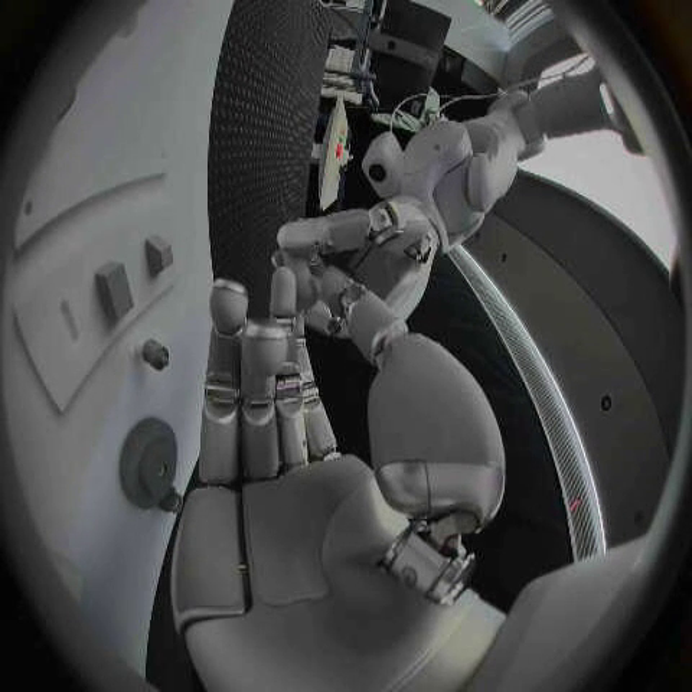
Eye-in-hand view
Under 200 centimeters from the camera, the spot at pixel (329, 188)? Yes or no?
Yes.
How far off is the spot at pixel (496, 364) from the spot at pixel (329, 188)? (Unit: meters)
1.602
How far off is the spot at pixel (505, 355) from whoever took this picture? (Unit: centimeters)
131.8
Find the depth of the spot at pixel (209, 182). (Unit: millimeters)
128
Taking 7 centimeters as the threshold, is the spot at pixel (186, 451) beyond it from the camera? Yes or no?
Yes.
